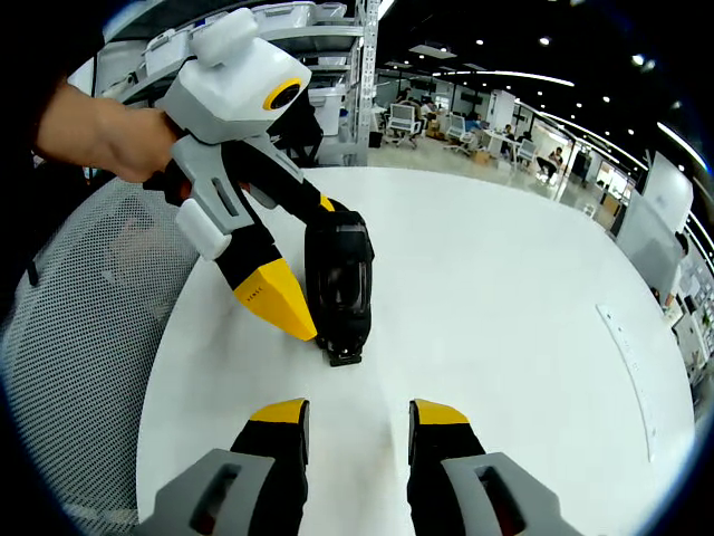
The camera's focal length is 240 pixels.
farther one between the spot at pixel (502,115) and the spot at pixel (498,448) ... the spot at pixel (502,115)
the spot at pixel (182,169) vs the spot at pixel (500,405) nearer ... the spot at pixel (182,169)
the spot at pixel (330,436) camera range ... 0.135 m
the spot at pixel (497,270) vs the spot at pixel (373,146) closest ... the spot at pixel (497,270)
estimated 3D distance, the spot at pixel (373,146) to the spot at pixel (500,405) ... 3.818 m
